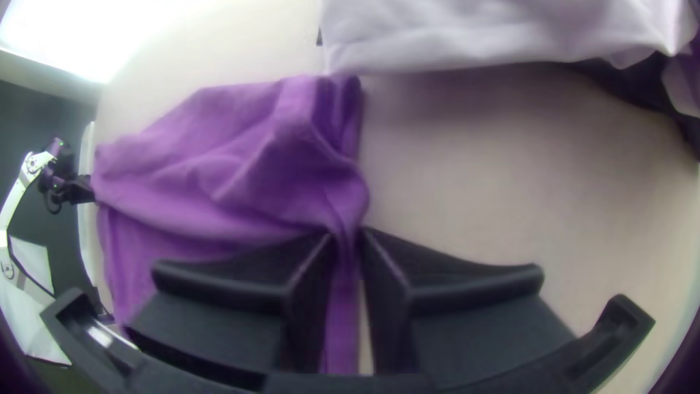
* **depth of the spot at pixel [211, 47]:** 20.7 centimetres
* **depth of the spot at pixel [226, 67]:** 19.2 centimetres
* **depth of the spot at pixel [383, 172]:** 13.3 centimetres
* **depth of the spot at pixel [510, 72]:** 11.2 centimetres
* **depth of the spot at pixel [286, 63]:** 16.5 centimetres
